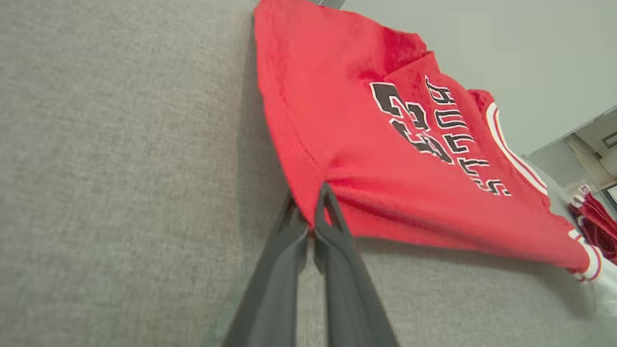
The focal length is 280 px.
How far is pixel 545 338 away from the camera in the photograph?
0.212 m

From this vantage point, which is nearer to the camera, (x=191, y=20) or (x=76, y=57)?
(x=76, y=57)

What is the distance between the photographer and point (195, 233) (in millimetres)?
117

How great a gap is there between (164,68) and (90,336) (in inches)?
5.32

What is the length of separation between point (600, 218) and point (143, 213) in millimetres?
610

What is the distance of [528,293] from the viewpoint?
0.230 meters

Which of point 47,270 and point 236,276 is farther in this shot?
point 236,276

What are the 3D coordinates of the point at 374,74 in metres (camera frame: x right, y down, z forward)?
(0.067, -0.101, 0.285)

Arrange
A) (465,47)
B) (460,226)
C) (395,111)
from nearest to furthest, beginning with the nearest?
(460,226)
(395,111)
(465,47)

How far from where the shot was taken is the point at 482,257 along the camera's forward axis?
0.219m

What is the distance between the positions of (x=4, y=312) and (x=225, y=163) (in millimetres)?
96

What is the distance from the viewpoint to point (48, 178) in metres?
0.099

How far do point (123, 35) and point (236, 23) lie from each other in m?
0.094

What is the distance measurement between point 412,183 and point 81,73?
0.195 meters

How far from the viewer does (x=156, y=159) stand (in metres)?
0.125

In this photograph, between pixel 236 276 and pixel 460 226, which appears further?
pixel 460 226

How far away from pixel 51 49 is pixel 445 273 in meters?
0.260

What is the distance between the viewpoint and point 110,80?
5.29 inches

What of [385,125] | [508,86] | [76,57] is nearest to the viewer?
[76,57]

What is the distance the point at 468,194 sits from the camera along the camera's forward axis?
0.219m

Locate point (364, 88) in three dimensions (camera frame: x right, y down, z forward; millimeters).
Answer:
(53, -81, 264)

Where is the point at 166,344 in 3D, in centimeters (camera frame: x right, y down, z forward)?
(-5.0, 6.0, 9.4)

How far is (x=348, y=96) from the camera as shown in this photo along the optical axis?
9.24 inches
